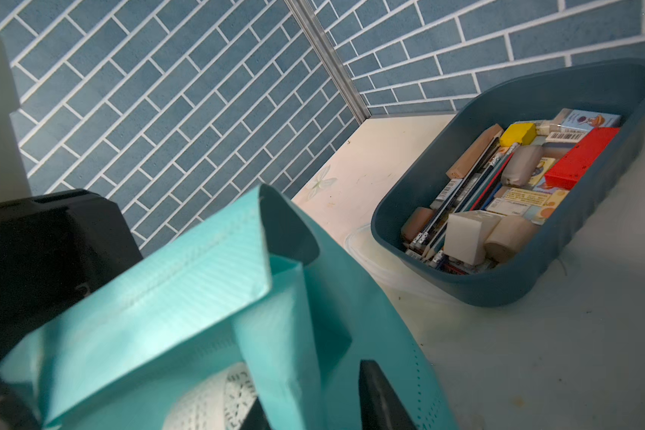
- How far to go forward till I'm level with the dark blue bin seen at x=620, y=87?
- 209 mm
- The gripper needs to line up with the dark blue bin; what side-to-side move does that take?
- Right by 283 mm
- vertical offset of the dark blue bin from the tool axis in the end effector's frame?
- Up by 91 mm
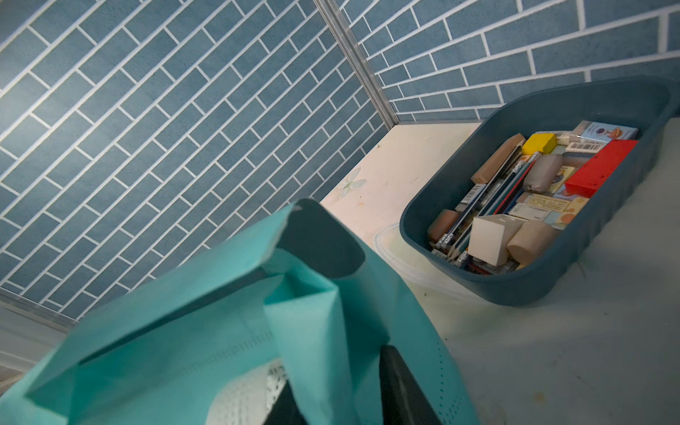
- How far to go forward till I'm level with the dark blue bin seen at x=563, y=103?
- 252 mm
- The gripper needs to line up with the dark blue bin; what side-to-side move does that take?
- Right by 259 mm
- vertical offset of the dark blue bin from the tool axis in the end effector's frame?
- Up by 77 mm
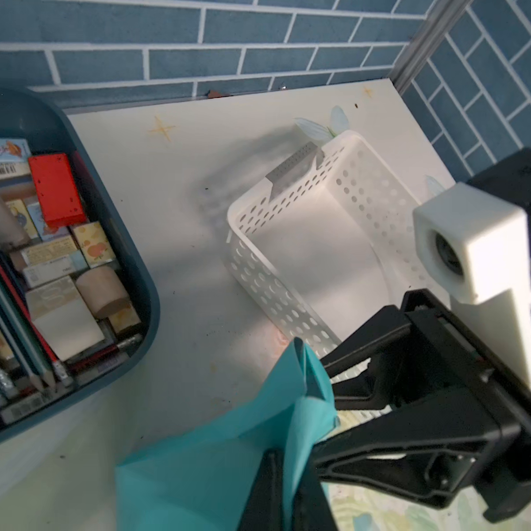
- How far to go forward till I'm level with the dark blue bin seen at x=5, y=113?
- 220 mm
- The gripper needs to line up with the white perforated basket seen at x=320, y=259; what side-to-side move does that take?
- Right by 44 mm
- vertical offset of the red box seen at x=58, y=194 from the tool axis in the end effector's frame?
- Up by 38 mm
